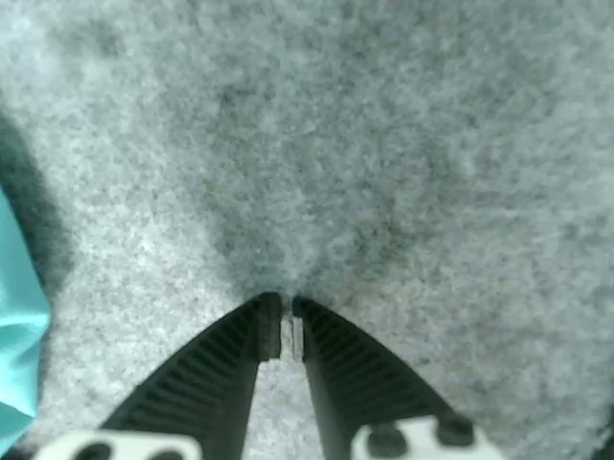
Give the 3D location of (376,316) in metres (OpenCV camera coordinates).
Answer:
(0.027, 0.031, 0.149)

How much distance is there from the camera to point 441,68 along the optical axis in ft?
0.41

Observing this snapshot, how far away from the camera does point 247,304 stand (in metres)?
0.12

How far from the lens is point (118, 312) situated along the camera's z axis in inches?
5.85

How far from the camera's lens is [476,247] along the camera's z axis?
141 mm

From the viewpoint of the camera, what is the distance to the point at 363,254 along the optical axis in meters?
0.14

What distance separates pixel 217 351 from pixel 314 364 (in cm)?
2.4

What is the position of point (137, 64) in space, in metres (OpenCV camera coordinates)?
(-0.045, -0.046, 0.123)

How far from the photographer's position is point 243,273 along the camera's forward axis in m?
0.14

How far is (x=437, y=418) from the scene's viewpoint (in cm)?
8.2

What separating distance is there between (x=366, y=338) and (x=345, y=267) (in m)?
0.04

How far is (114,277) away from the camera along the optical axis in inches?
5.69

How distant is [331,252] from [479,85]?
66 millimetres

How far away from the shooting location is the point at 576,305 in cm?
14.7

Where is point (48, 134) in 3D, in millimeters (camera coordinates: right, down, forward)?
(-73, -27, 129)

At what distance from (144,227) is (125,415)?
0.220ft

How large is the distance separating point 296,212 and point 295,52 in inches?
1.84

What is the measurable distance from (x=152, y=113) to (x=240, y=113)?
0.084 ft
